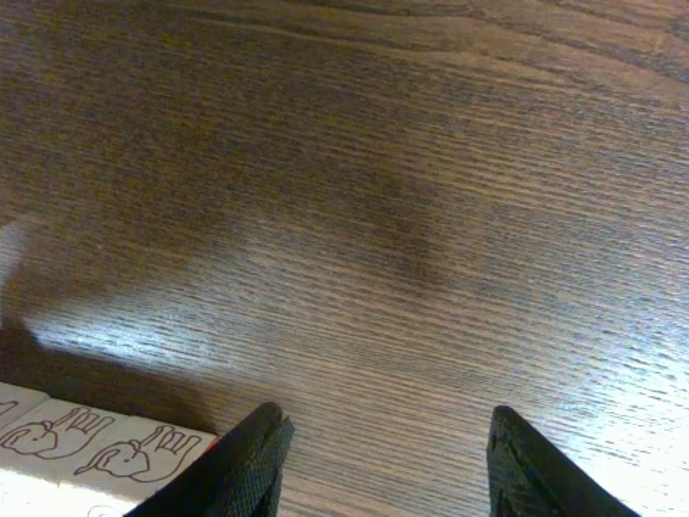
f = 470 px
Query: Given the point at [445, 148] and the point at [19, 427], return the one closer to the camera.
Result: The point at [445, 148].
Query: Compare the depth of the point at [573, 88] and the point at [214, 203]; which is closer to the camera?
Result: The point at [573, 88].
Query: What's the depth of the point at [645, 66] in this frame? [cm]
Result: About 9.2 cm.
